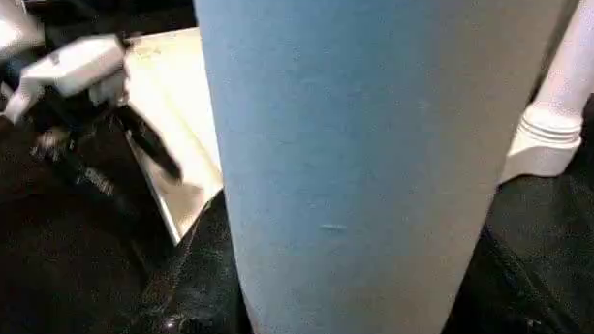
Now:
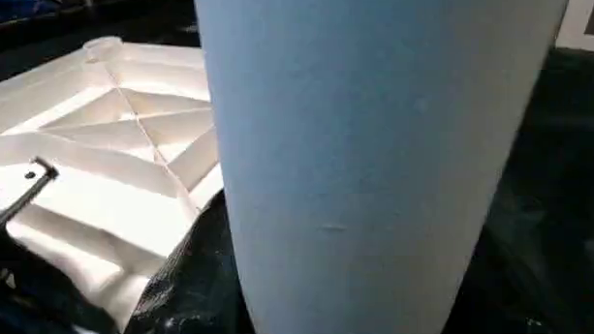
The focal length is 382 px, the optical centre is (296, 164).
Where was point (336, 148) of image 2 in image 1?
moved
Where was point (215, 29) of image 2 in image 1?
on the gripper
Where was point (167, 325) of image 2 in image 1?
on the gripper
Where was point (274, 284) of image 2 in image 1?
on the gripper
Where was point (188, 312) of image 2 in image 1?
on the gripper
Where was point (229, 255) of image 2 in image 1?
on the gripper
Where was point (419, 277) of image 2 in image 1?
on the gripper
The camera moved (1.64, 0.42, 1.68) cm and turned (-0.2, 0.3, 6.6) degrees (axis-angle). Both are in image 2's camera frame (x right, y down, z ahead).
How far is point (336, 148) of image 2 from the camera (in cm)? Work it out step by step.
Same point in image 1: it moved, so can't triangulate
Estimated depth ≈ 4.9 cm
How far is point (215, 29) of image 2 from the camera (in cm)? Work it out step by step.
Same point in image 1: it moves with the camera, so can't triangulate
Estimated depth ≈ 5.0 cm
